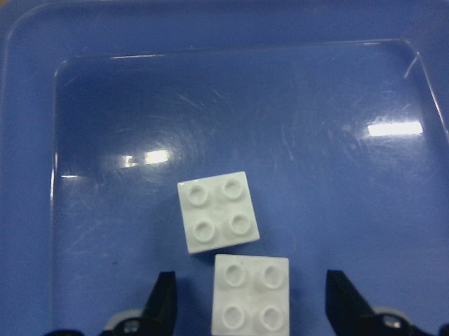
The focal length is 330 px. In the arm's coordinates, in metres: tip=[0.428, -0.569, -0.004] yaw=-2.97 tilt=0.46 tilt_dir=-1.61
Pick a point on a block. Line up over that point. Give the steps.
Block: pixel (219, 218)
Where the gripper would land: (249, 285)
Gap right in the image ≈ -0.016 m
Gap up in the image ≈ 0.028 m
Image right, in the arm's axes = (cos(yaw), sin(yaw)) = (cos(-2.97), sin(-2.97)) = (-0.985, -0.171)
Image up, in the arm's axes = (-sin(yaw), cos(yaw)) = (0.171, -0.985)
Move = gap right * image right + gap up * image up = -0.016 * (-0.985, -0.171) + 0.028 * (0.171, -0.985) = (0.021, -0.025) m
Goal = tip + move = (0.428, -0.569) + (0.021, -0.025) = (0.449, -0.594) m
Distance to move = sqrt(0.021^2 + (-0.025)^2) = 0.033 m
Lined up before the move (within 0.02 m)? 0.033 >= 0.02, so no
